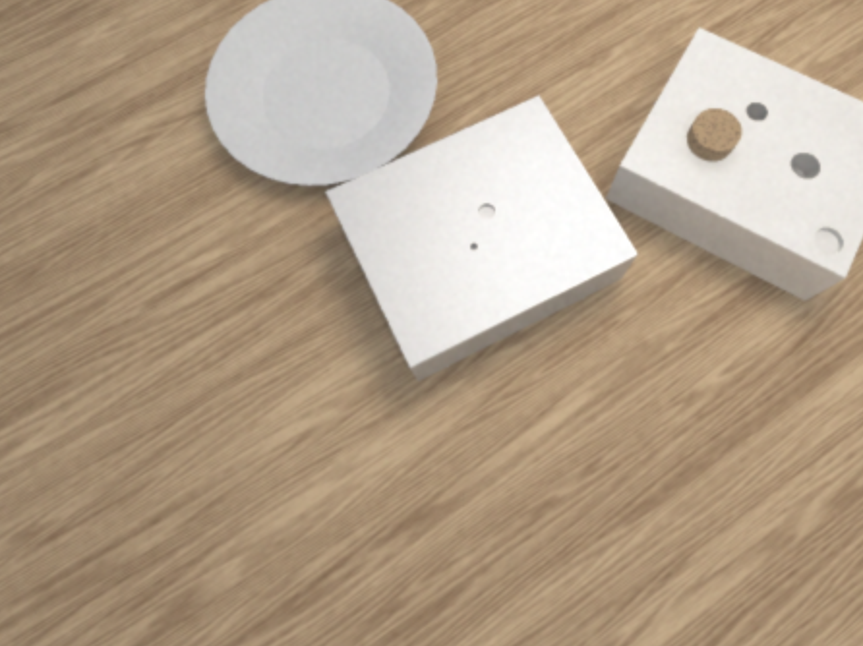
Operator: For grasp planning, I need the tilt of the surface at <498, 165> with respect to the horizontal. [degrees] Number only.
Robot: 0
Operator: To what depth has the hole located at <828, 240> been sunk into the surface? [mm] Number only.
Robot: 6
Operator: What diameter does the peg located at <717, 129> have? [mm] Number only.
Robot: 32
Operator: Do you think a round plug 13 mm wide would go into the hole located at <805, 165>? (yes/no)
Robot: Yes
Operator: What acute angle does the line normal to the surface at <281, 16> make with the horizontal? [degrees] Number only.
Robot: 65
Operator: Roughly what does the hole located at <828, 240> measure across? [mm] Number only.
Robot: 19
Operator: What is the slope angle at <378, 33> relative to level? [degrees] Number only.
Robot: 24
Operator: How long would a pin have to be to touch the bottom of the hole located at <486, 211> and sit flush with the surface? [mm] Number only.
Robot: 5
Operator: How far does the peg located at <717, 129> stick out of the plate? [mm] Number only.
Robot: 14
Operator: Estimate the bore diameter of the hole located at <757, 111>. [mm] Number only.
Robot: 15
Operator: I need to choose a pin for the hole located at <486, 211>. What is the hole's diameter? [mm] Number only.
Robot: 12
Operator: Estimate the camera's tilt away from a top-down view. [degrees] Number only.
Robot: 14
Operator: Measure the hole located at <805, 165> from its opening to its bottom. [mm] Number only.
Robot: 20
